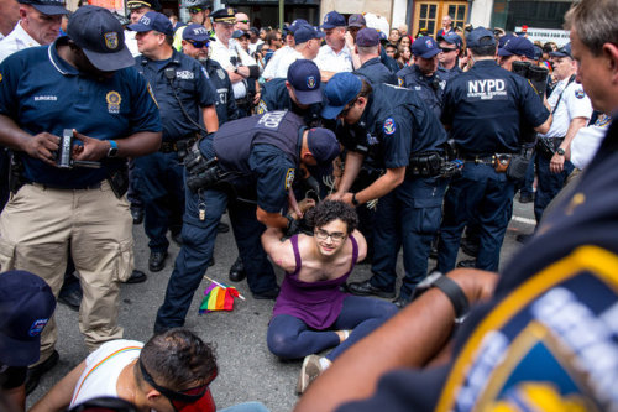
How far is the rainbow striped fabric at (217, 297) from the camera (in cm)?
361.5
